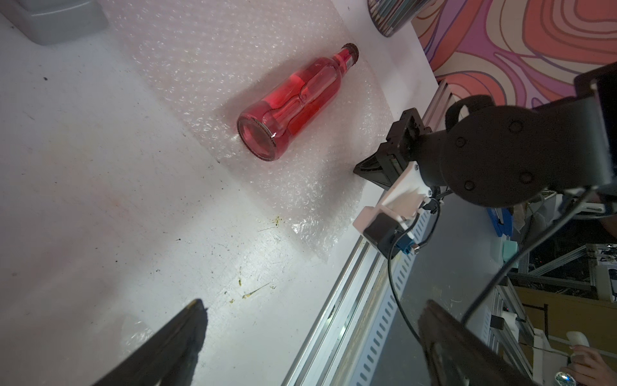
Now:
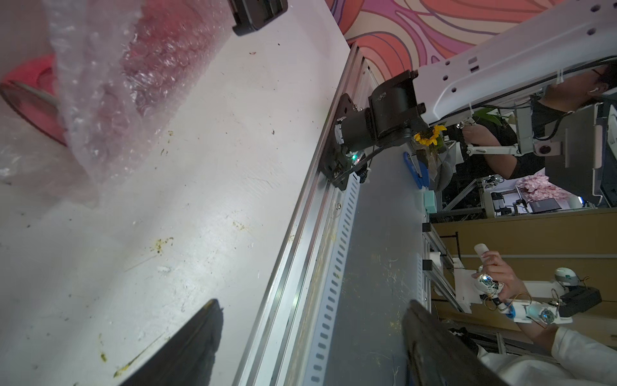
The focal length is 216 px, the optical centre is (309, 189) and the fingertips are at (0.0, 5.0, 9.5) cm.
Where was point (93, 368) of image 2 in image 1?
[234, 286]
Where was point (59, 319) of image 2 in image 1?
[225, 248]
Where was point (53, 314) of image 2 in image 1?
[223, 244]
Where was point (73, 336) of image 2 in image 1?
[229, 262]
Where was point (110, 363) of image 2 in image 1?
[242, 288]
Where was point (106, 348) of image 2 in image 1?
[242, 277]
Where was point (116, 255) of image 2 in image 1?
[255, 219]
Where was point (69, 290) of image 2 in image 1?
[232, 233]
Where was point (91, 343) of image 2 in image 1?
[236, 270]
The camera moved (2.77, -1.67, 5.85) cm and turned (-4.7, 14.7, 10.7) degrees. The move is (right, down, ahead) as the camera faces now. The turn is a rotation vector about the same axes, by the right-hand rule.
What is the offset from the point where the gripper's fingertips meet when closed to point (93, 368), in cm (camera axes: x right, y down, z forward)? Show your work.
Same point in image 1: (234, 286)
Lens distortion: small
Corrected for the turn = (234, 286) rotated by (4.7, -14.7, -10.7) degrees = (190, 294)
Shift in x = 190 - 93 = 97 px
Pixels from centre = 190 - 309 = -119 px
Depth = (focal length * move right - pixels from centre * move ahead) / shift = (216 * 2.77 - (-119) * 5.85) / 97 = (598.32 - (-696.15)) / 97 = 1294.47 / 97 = 13.3 cm
Right of the camera ~ -13.3 cm
Down from the camera ~ 10.3 cm
Offset = (right, down, depth) - fingertips = (-13.3, 10.3, 13.3) - (0.0, 5.0, 9.5) = (-13.3, 5.3, 3.8) cm
Between the fingers? no
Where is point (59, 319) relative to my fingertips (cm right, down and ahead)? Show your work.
Same point in image 1: (225, 248)
Lens distortion: small
Corrected for the turn = (225, 248) rotated by (4.7, -14.7, -10.7) degrees = (169, 258)
Shift in x = 169 - 59 = 110 px
Pixels from centre = 169 - 309 = -140 px
Depth = (focal length * move right - pixels from centre * move ahead) / shift = (216 * 2.77 - (-140) * 5.85) / 110 = (598.32 - (-819)) / 110 = 1417.32 / 110 = 12.9 cm
Right of the camera ~ -15.0 cm
Down from the camera ~ 7.3 cm
Offset = (right, down, depth) - fingertips = (-15.0, 7.3, 12.9) - (0.0, 5.0, 9.5) = (-15.0, 2.3, 3.4) cm
Between the fingers? no
